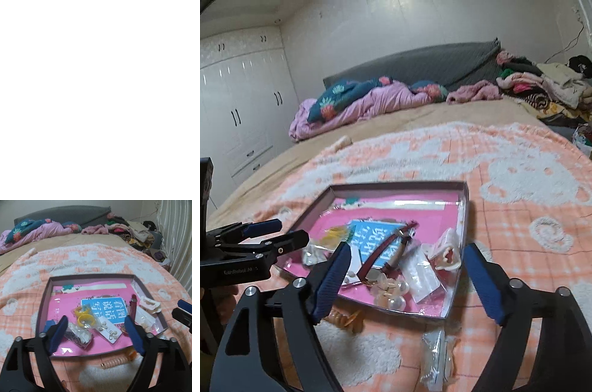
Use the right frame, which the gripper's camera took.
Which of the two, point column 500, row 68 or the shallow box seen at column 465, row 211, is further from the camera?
point column 500, row 68
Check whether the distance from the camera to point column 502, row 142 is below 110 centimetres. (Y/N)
Y
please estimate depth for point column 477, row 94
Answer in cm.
115.6 centimetres
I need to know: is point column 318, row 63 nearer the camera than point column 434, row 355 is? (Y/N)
N
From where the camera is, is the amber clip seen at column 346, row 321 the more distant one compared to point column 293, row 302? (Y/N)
Y
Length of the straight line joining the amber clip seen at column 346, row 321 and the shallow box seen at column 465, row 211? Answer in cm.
22.2 centimetres
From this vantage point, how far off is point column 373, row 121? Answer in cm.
126.2 centimetres
